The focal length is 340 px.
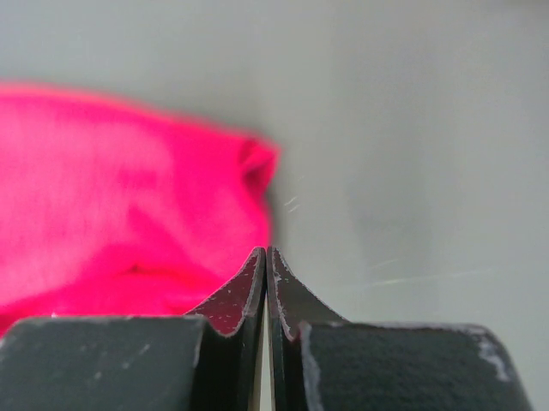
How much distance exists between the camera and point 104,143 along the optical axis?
0.736 ft

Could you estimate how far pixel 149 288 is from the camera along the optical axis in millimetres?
214

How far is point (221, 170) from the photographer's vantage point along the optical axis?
0.699 ft

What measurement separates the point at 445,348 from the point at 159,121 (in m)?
0.233

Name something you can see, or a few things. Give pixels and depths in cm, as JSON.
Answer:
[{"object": "crimson shirt", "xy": [219, 218], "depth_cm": 21.2}]

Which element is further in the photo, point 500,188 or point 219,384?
point 500,188

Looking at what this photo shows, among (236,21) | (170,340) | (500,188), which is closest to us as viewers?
(170,340)

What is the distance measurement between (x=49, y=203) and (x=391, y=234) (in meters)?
0.230

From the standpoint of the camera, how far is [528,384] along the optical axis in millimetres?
205

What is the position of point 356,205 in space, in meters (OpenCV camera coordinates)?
(0.054, -0.002, 0.220)

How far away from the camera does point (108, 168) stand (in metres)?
0.222

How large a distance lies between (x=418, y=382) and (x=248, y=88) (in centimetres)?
22.6

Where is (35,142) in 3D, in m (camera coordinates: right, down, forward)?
(-0.165, -0.046, 0.230)

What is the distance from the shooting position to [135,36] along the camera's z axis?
9.54 inches

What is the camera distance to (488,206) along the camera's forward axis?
210mm

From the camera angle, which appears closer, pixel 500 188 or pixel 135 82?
pixel 500 188

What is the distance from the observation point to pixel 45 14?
25.2 cm

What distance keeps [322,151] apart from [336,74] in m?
0.053
